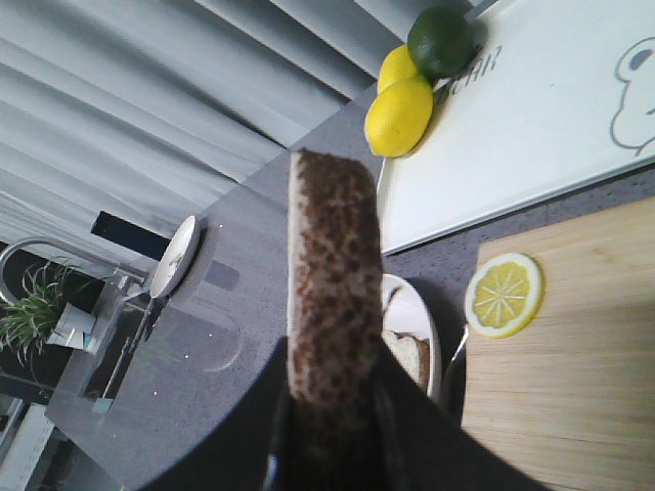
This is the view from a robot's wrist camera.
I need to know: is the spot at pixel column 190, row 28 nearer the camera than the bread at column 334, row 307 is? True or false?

false

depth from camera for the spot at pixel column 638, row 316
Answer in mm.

259 millimeters

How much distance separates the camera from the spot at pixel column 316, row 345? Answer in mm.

86 millimeters

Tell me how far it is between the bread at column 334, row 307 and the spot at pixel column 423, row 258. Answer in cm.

37.6 centimeters

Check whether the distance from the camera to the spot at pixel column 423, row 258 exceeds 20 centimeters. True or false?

true

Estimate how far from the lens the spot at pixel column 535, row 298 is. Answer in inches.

12.3 inches

